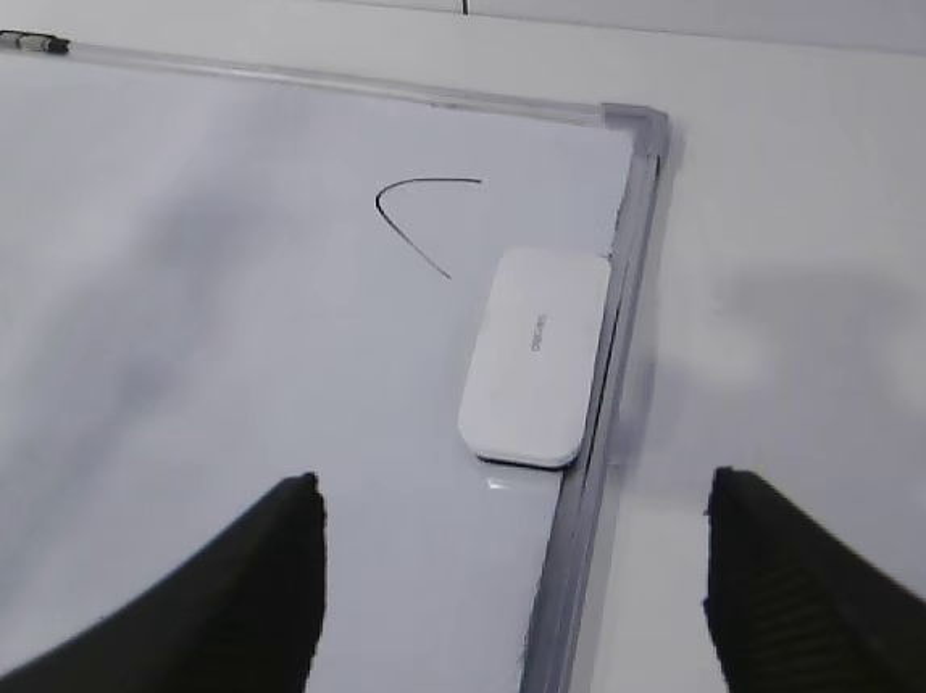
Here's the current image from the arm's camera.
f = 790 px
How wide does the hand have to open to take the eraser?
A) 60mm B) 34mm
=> A)
